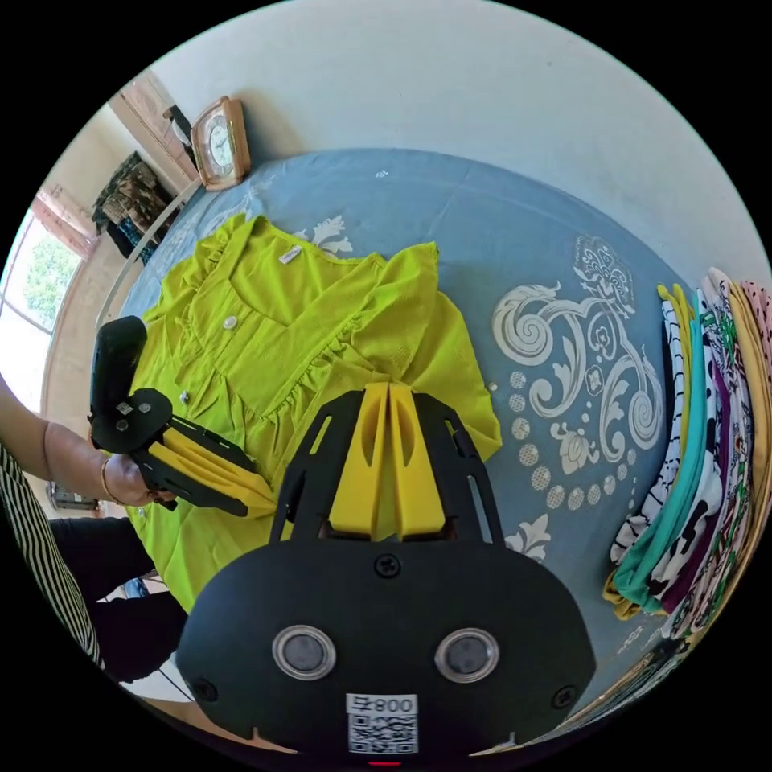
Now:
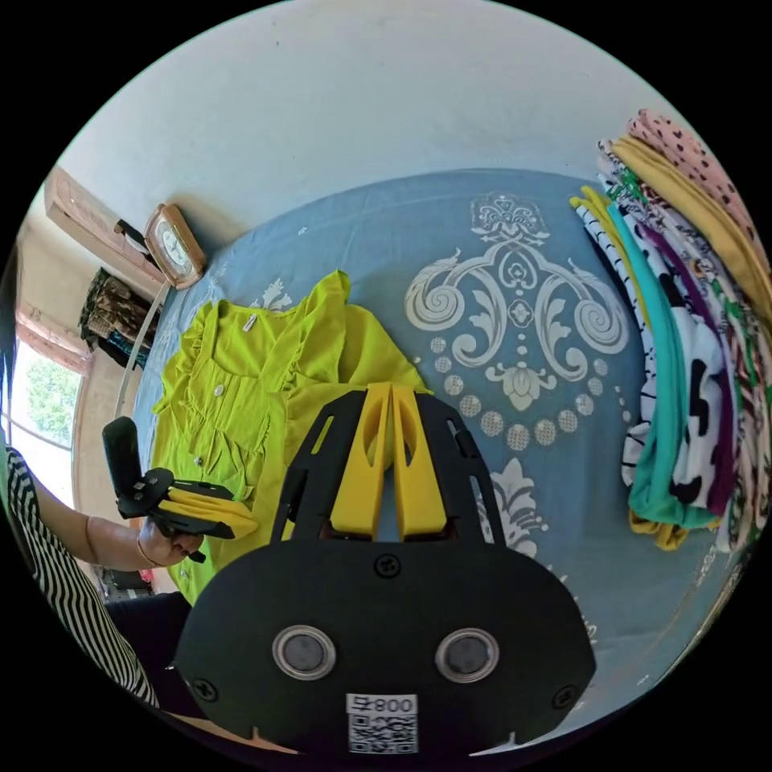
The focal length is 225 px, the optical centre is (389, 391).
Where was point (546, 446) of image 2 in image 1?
[571, 511]
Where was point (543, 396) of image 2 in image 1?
[585, 467]
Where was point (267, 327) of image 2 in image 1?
[313, 269]
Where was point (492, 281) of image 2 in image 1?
[581, 335]
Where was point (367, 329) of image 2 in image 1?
[450, 330]
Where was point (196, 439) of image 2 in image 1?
[187, 370]
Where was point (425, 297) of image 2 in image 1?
[517, 320]
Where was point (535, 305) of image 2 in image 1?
[607, 379]
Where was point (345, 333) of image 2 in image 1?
[427, 325]
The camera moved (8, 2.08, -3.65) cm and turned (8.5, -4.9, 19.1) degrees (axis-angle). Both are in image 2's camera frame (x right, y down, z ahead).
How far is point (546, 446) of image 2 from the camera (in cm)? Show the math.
Match in image 1: (571, 511)
Lens distortion: too large to triangulate
Depth ≈ 15.6 cm
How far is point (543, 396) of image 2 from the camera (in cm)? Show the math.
Match in image 1: (585, 467)
Lens distortion: too large to triangulate
Depth ≈ 16.8 cm
